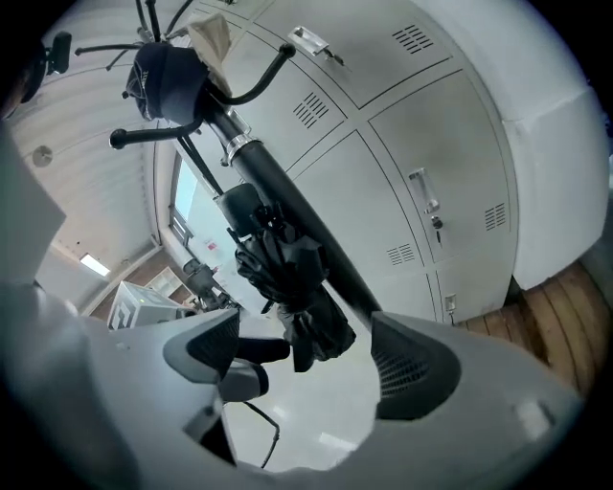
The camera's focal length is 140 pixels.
(1) Work out how far the surface at 420,243 is from the camera's viewpoint.
Options: 0.47 m | 0.22 m | 0.15 m | 0.32 m
Solution: 0.32 m
(2) What depth does the camera see the surface at 176,269 at?
Options: 3.37 m | 6.97 m
Solution: 3.37 m
(3) What's the camera's distance to the surface at 216,260?
Options: 2.59 m | 1.48 m
Solution: 1.48 m
(4) Please report the distance between the lens and the surface at 214,290.
Options: 2.04 m | 5.57 m | 3.37 m | 1.23 m
Solution: 2.04 m
(5) Please compare the surface at 238,279 and the surface at 205,198 and say which is nearer to the camera.
Options: the surface at 205,198 | the surface at 238,279
Solution: the surface at 238,279
